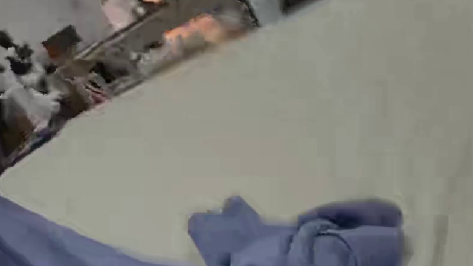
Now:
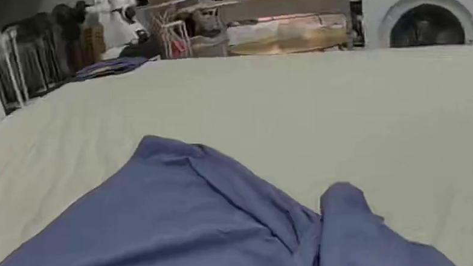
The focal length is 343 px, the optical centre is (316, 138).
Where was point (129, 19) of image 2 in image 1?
[44, 89]
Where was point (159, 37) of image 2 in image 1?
[80, 95]
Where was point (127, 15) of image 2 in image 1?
[40, 86]
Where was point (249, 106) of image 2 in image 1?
[158, 125]
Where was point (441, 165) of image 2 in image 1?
[333, 107]
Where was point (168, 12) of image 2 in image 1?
[75, 68]
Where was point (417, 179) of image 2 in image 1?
[311, 129]
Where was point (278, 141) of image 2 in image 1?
[187, 145]
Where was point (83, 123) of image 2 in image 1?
[26, 204]
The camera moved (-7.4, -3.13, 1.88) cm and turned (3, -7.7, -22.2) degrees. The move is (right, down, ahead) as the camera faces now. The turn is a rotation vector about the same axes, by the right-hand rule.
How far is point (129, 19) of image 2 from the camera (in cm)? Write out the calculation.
Match in image 1: (44, 89)
Lens distortion: too large to triangulate
Depth by eye ≈ 359.6 cm
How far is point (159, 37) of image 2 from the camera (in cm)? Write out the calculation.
Match in image 1: (80, 95)
Lens distortion: too large to triangulate
Depth by eye ≈ 424.8 cm
